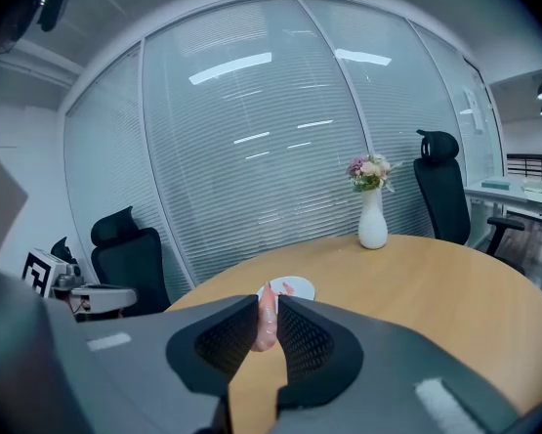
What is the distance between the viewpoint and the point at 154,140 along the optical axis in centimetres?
61.3

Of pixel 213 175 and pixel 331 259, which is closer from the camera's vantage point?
pixel 331 259

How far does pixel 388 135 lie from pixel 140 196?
135.5cm

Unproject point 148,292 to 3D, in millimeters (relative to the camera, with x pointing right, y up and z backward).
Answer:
(-619, -378, -562)

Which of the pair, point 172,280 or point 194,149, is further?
point 172,280

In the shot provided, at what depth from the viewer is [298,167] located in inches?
25.34

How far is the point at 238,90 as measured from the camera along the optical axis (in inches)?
22.69

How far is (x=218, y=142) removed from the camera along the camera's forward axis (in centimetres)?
62.5

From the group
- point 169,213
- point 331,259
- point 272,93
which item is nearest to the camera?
point 331,259

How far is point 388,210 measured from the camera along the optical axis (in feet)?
2.148

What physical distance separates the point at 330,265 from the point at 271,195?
0.390 metres

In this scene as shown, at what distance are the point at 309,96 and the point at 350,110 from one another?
8.29 inches

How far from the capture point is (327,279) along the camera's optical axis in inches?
14.58

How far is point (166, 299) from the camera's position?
58.7 cm

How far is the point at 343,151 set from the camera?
24.63 inches

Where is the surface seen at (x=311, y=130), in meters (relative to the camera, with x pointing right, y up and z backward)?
(0.182, 0.395, -0.611)

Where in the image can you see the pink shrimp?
[268, 321]

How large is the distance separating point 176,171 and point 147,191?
20.2 cm
